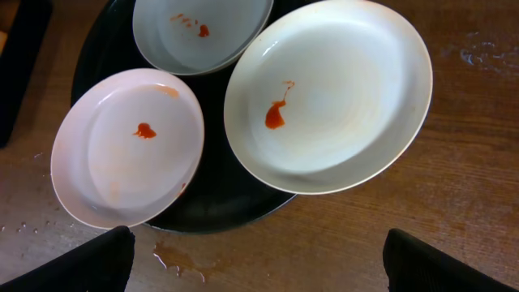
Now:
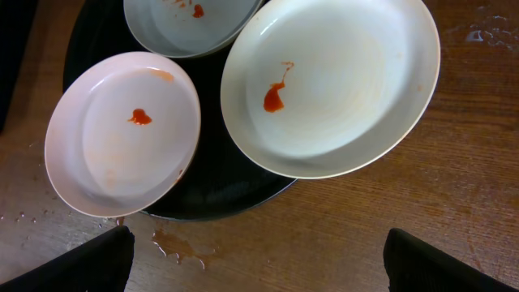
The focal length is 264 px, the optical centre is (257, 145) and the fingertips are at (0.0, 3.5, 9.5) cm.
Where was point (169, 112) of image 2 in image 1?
[174, 127]
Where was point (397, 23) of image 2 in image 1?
[392, 48]
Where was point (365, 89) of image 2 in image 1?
[362, 109]
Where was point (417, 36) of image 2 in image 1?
[410, 60]
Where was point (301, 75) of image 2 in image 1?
[301, 94]
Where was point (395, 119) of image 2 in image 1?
[391, 138]
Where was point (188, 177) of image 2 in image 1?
[190, 190]
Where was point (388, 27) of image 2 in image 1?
[383, 52]
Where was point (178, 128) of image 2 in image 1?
[182, 143]
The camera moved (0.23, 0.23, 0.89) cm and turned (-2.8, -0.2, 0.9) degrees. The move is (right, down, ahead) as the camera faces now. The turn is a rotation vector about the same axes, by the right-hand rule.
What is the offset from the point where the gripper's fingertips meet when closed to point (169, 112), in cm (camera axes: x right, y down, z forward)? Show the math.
In image 1: (174, 127)
Lens distortion: small
Corrected for the turn = (174, 127) rotated by (2.8, 0.2, -0.9) degrees = (174, 115)
Parallax in x = 174 − 169 = 5 px, too small to triangulate
Depth by eye ≈ 29.3 cm
Right of the camera = (x − centre x) × depth / focal length = (169 − 257) × 29.3 / 264 = -9.8 cm
Down from the camera = (y − centre y) × depth / focal length = (112 − 145) × 29.3 / 264 = -3.7 cm
From the fingertips = (right, down, depth) − fingertips = (-9.8, -3.7, 29.3) − (0.0, 3.5, 9.5) = (-9.8, -7.2, 19.8) cm
If I closed now, would that point be between the fingertips? no
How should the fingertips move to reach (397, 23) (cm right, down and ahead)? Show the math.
In image 1: (392, 48)
Lens distortion: small
Corrected for the turn = (392, 48) rotated by (2.8, 0.2, -0.9) degrees = (394, 31)
Parallax in y = 31 − 23 = 8 px, too small to triangulate
Depth by eye ≈ 21.3 cm
Right of the camera ≈ 11.5 cm
Down from the camera ≈ -9.9 cm
From the fingertips = (right, down, depth) − fingertips = (11.5, -9.9, 21.3) − (0.0, 3.5, 9.5) = (11.5, -13.4, 11.8) cm
If I closed now, would that point be between the fingertips? no
